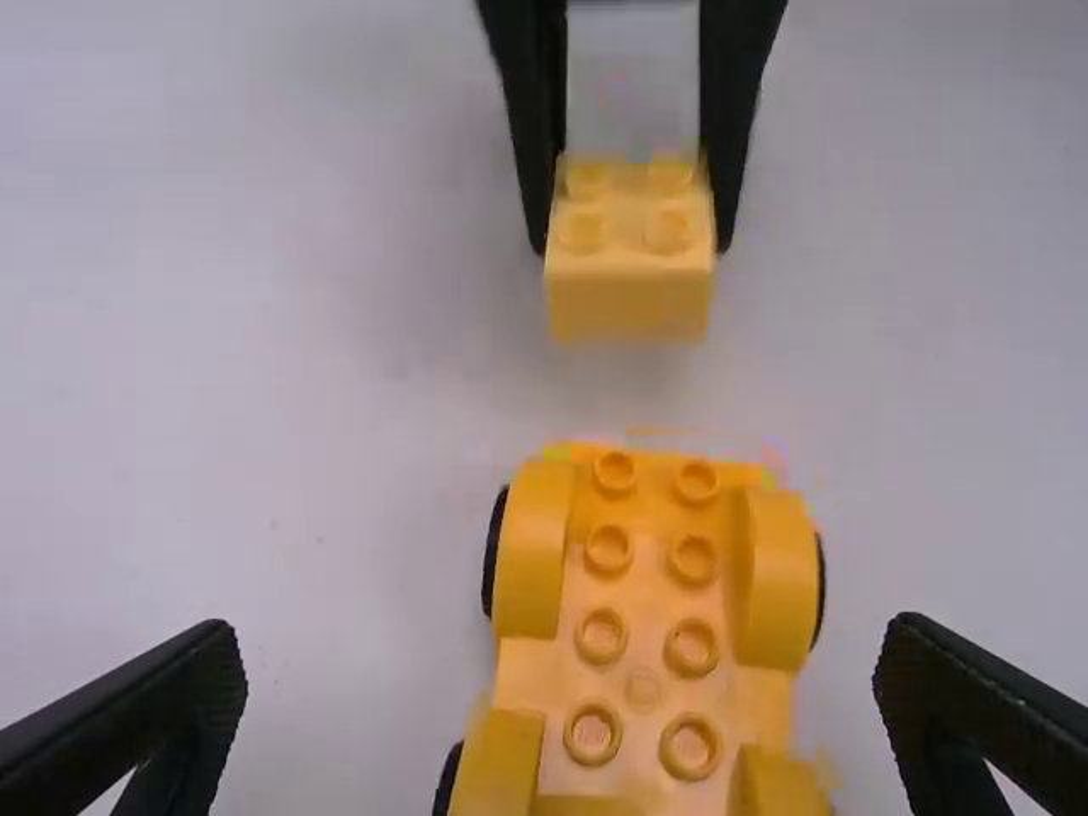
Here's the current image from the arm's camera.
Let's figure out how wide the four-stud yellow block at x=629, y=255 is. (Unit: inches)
Approximately 1.3 inches.
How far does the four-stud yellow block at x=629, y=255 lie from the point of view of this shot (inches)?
5.0 inches, roughly.
